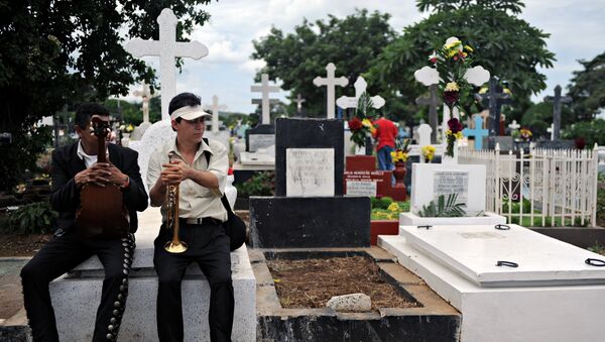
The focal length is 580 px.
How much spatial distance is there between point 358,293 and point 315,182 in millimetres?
2126

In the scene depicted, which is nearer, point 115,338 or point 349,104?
point 115,338

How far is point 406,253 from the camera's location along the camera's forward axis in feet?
18.5

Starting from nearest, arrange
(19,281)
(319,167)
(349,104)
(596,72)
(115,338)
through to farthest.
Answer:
1. (115,338)
2. (19,281)
3. (319,167)
4. (349,104)
5. (596,72)

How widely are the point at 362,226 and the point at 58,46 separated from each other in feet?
16.5

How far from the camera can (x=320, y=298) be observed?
474cm

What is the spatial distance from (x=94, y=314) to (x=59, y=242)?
539mm

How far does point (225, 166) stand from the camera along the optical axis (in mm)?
3805

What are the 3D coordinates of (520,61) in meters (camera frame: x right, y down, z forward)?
(6.70, -3.37, 17.73)

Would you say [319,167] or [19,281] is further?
[319,167]

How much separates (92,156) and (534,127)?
133 feet

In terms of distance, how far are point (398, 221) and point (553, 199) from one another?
2313mm

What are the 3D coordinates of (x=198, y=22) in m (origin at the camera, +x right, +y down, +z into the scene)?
(-1.87, -2.65, 10.34)

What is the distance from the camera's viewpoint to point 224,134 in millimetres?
18734

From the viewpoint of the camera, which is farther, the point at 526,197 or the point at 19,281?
the point at 526,197

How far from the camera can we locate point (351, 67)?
114 feet

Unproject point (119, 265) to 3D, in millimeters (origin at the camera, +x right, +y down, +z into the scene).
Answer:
(-1085, 562, 3430)

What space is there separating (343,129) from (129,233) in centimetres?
343

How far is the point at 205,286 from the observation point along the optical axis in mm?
3736

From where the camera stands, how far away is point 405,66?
61.1 ft

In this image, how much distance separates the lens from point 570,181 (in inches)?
311

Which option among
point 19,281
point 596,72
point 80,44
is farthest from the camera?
point 596,72

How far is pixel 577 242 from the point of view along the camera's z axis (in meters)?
7.57
